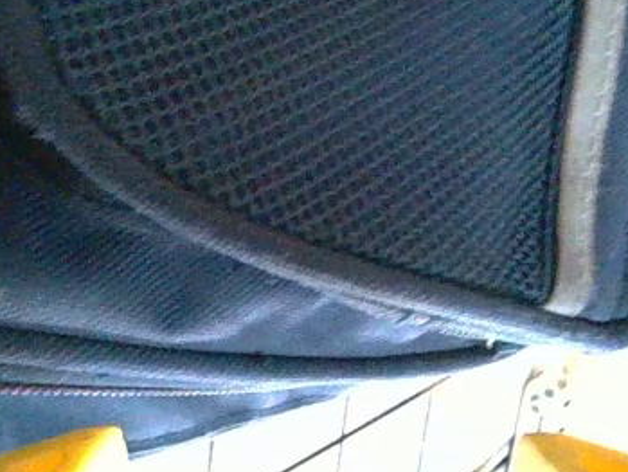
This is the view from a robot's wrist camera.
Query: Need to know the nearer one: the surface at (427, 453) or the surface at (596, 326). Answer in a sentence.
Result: The surface at (596, 326) is in front.
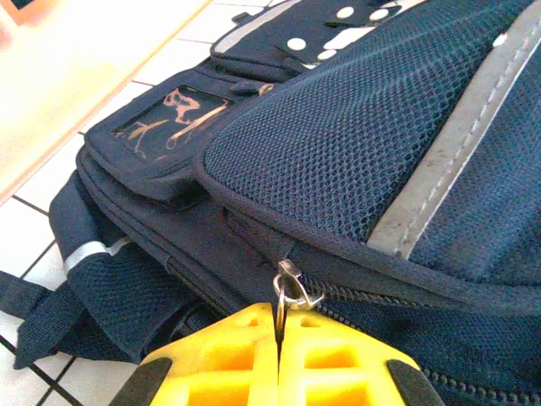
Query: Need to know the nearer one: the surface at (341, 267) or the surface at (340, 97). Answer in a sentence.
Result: The surface at (341, 267) is in front.
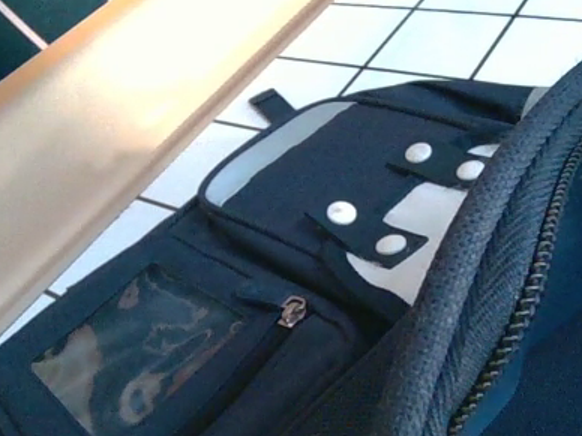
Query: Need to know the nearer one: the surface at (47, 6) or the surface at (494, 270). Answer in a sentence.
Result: The surface at (494, 270) is in front.
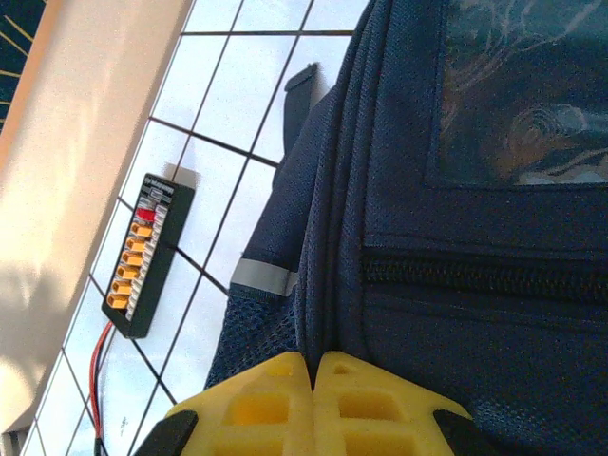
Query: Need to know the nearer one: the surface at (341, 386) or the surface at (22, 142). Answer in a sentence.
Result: The surface at (341, 386) is in front.
